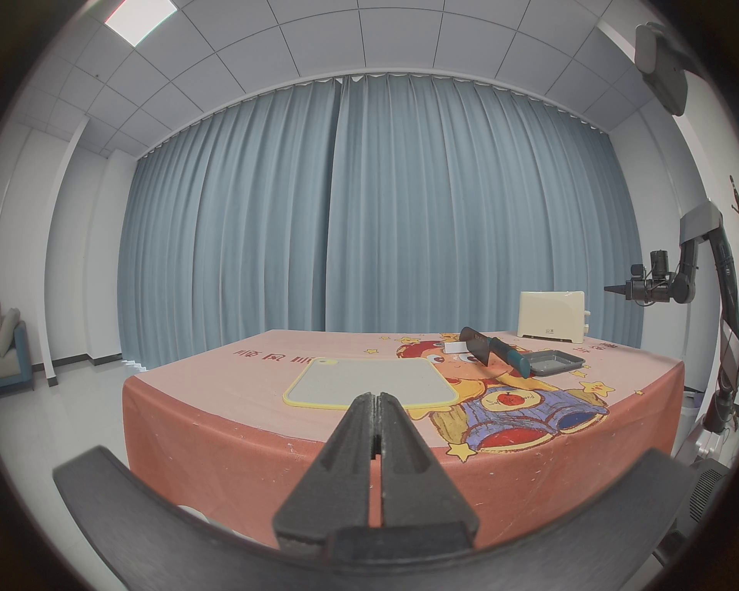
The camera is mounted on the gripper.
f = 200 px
### How far away from the viewer does the surface at (287, 179) sit? Answer in metres. Digits only.
1.24

### Camera distance of the surface at (247, 139)? Answer in metres. Digits only.
1.28

### What's the camera's distance to the surface at (388, 388)? Answer in metres. Digits only.
0.29

### Where along the depth axis is the surface at (224, 286), counting from the camera? Answer in metres. Digits only.
1.29

